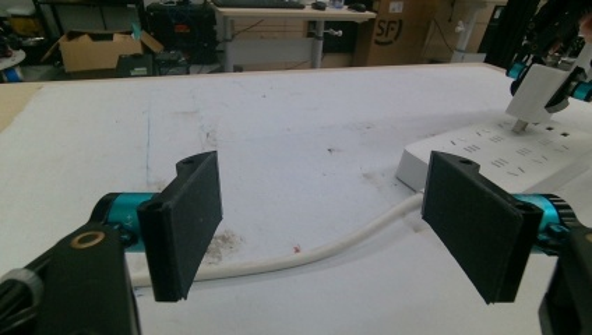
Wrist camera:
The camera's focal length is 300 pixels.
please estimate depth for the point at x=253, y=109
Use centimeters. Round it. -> 38 centimeters
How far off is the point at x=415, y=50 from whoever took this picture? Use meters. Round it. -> 2.64 meters
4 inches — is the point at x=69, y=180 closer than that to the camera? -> no
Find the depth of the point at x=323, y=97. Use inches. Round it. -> 17 inches
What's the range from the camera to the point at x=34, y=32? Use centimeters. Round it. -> 240 centimeters
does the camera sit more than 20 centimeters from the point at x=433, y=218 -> no
